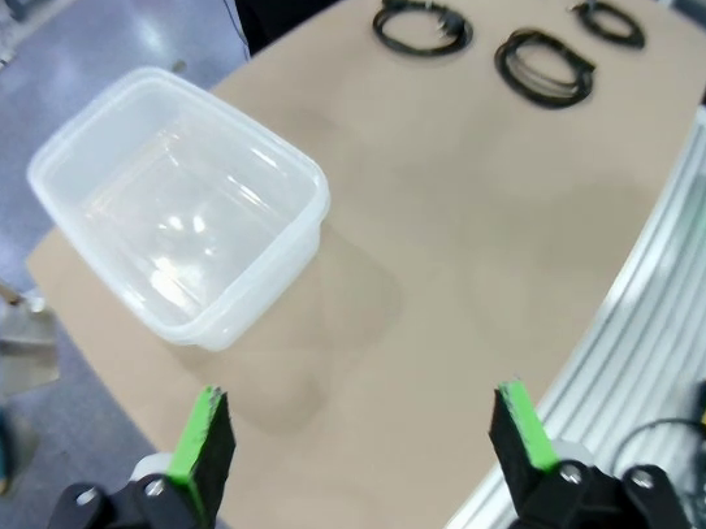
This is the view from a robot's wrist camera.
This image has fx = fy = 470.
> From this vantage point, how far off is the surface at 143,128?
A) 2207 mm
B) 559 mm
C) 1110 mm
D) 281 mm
B
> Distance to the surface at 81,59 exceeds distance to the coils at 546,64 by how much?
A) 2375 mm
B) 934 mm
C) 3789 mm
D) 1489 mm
D
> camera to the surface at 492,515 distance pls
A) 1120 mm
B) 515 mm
B
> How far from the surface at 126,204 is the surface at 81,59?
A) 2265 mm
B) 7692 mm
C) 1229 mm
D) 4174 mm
A
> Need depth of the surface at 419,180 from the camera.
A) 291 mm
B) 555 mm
B
